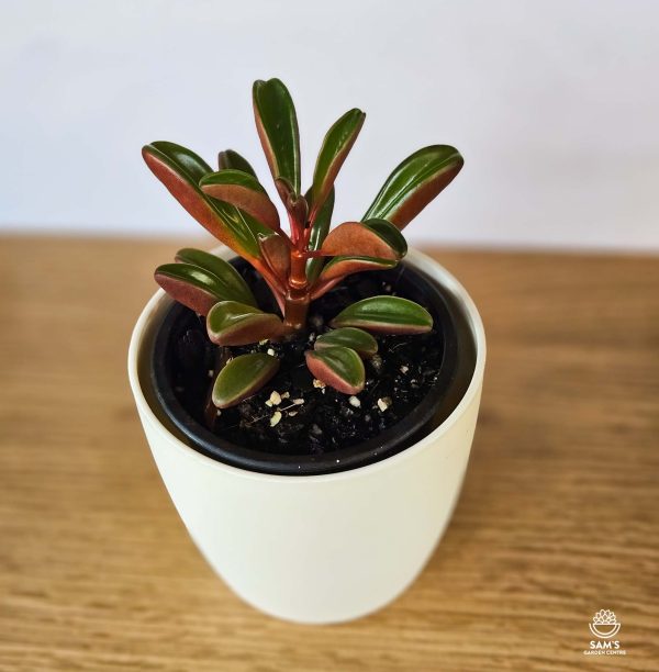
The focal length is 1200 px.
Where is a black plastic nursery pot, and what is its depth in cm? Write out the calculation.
Pixel: (319, 405)
Edge pixels: (163, 405), (475, 361)
Size in pixels = sqrt((475 - 163)^2 + (405 - 361)^2) = 315 px
Real size: about 11.9 cm
Distance from the camera = focal length * real size / size in pixels = 1200 * 11.9 / 315 = 45.3 cm
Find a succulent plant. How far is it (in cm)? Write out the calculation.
Pixel: (297, 247)
Edge pixels: (254, 392), (287, 89)
Size in pixels = sqrt((287 - 254)^2 + (392 - 89)^2) = 305 px
Real size: about 11.3 cm
Distance from the camera = focal length * real size / size in pixels = 1200 * 11.3 / 305 = 44.5 cm
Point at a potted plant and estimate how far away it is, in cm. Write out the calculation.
Pixel: (309, 373)
Edge pixels: (282, 84), (331, 619)
Size in pixels = sqrt((331 - 282)^2 + (619 - 84)^2) = 537 px
Real size: about 20.2 cm
Distance from the camera = focal length * real size / size in pixels = 1200 * 20.2 / 537 = 45.1 cm
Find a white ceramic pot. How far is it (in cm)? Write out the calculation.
Pixel: (316, 515)
Edge pixels: (171, 499), (455, 502)
Size in pixels = sqrt((455 - 171)^2 + (502 - 499)^2) = 284 px
Real size: about 10.7 cm
Distance from the camera = focal length * real size / size in pixels = 1200 * 10.7 / 284 = 45.2 cm
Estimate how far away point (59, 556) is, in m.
0.55
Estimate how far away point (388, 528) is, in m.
0.46
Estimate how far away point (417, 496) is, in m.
0.45
